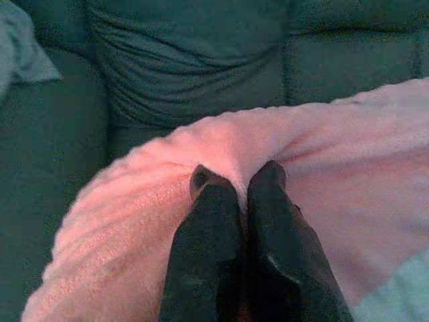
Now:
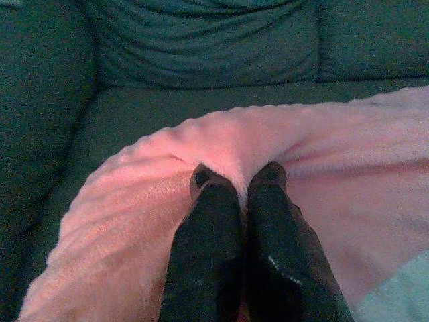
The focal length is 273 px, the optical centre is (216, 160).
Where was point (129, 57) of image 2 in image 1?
[136, 104]
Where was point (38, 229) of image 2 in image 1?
hidden
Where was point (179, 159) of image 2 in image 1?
moved
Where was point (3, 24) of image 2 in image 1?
[54, 96]
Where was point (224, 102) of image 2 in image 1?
hidden
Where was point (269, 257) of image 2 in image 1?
on the gripper
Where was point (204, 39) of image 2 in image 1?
[195, 91]
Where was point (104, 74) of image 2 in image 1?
[114, 117]
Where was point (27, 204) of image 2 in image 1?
hidden
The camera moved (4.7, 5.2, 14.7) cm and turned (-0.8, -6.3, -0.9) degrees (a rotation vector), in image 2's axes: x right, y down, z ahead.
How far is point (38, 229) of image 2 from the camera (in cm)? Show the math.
In image 1: hidden, so can't triangulate
Depth ≈ 25.2 cm
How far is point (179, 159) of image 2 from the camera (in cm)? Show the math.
In image 1: it moved, so can't triangulate
Depth ≈ 11.9 cm
